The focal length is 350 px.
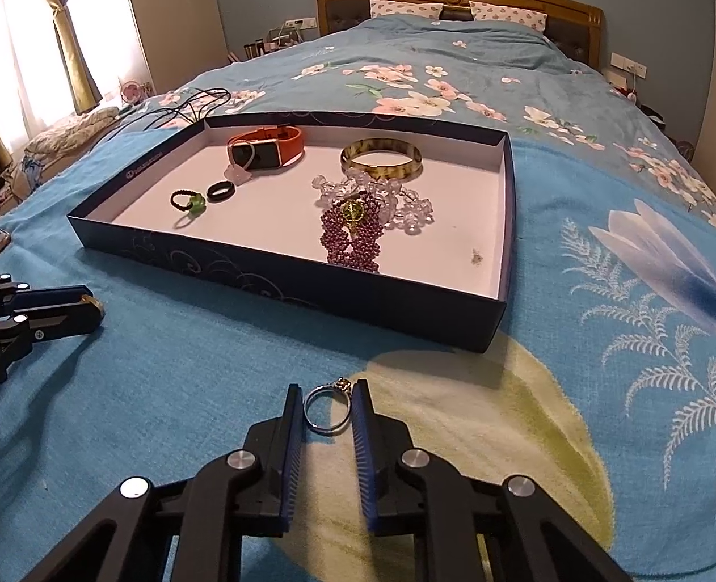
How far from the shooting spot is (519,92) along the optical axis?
0.780 metres

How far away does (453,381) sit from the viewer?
13.2cm

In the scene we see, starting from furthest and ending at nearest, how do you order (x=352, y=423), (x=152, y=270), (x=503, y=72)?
(x=503, y=72) > (x=152, y=270) > (x=352, y=423)

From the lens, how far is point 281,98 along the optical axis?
1.853ft

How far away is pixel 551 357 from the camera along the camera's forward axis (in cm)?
13.6

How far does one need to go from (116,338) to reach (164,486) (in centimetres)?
12.9

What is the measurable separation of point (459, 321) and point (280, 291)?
0.264 feet

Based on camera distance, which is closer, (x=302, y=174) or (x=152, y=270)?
(x=152, y=270)

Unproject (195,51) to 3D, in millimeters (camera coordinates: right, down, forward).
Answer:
(-1187, -1883, 2004)

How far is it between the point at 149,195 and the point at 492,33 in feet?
6.044

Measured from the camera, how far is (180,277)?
182mm

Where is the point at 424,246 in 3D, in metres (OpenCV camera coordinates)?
(0.036, -0.024, 0.187)

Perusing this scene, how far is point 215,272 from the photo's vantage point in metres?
0.168

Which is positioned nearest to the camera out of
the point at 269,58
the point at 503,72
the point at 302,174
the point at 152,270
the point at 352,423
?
the point at 352,423

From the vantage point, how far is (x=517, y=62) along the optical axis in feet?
3.820

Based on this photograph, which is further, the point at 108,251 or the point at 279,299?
the point at 108,251

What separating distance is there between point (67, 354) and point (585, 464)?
0.258 meters

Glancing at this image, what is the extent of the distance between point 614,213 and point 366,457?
0.257 meters

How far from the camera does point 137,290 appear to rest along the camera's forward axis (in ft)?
0.584

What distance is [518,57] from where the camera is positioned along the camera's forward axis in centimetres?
117.8

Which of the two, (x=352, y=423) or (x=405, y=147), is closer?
(x=352, y=423)

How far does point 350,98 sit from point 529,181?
399 mm

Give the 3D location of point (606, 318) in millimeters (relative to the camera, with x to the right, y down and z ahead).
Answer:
(130, 12, 148)
